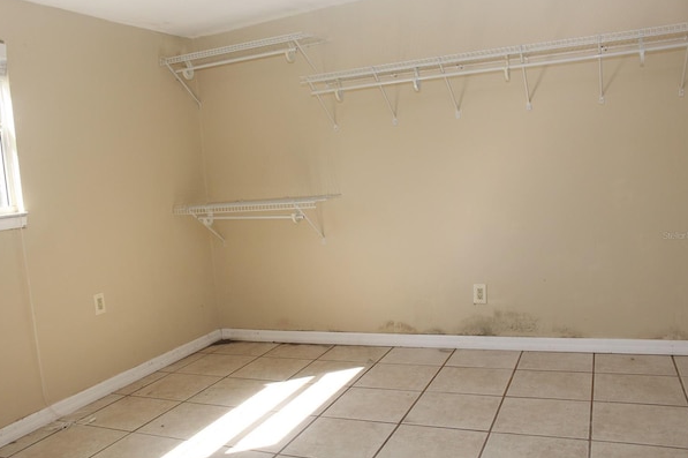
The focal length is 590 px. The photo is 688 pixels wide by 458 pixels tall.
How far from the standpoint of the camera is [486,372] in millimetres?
2960

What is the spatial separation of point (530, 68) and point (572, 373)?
5.01 feet

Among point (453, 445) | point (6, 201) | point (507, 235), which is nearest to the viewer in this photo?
point (453, 445)

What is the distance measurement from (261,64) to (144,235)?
4.09 ft

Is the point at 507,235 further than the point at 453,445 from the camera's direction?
Yes

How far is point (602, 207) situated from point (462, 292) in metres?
0.85

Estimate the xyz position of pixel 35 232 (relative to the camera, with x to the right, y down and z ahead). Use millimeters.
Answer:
(-1444, 16, 2745)

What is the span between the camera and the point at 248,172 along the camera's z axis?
3.75 metres

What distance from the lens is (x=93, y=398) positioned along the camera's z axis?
3004mm

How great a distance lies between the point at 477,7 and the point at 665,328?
1874 millimetres

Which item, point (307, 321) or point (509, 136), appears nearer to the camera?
point (509, 136)

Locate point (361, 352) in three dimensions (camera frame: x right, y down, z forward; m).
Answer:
(0.10, 0.72, 3.44)

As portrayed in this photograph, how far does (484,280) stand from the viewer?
3263mm

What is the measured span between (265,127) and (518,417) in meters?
2.21

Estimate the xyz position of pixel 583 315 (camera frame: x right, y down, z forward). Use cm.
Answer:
(125, 45, 309)

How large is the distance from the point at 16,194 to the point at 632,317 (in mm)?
3040

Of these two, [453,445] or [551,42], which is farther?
[551,42]

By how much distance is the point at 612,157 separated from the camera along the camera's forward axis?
295 centimetres

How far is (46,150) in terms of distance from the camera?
2825 millimetres

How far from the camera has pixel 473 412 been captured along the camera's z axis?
2.51 meters

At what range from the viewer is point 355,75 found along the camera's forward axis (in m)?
3.28

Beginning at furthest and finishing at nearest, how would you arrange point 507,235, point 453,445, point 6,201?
point 507,235
point 6,201
point 453,445

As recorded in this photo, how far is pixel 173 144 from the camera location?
363cm
